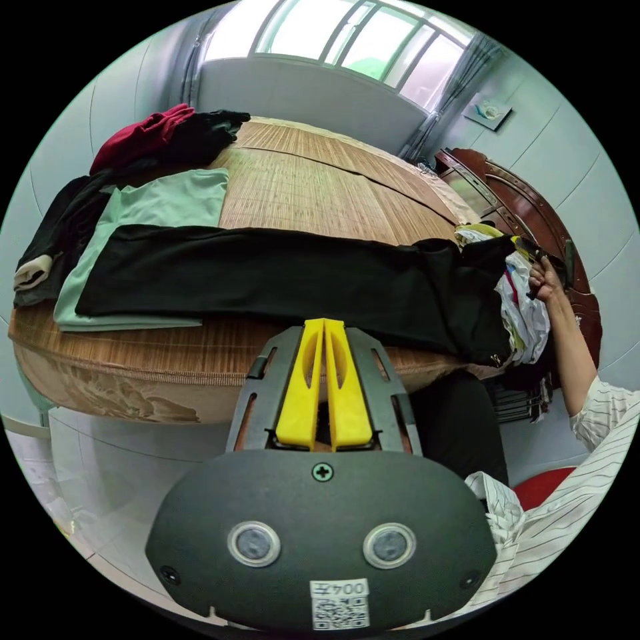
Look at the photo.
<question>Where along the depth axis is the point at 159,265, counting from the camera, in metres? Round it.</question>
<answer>The depth is 0.23 metres.</answer>
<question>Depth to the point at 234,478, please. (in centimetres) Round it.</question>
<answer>Around 4 centimetres.</answer>
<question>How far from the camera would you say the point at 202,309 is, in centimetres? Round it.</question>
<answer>About 22 centimetres.</answer>
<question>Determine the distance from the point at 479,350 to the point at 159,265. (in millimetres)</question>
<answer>Just about 710 millimetres.</answer>
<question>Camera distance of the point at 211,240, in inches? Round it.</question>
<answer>It's roughly 11 inches from the lens.</answer>
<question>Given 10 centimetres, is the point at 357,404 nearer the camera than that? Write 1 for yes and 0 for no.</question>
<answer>1</answer>
